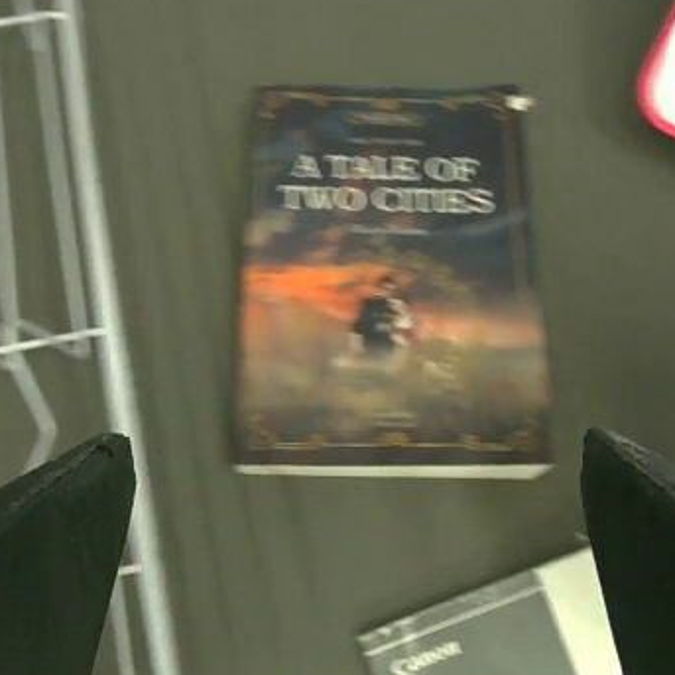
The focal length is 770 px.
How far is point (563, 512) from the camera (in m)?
0.37
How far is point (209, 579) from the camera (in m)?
0.35
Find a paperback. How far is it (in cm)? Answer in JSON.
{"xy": [398, 349], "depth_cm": 37.1}
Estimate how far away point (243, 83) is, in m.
0.44
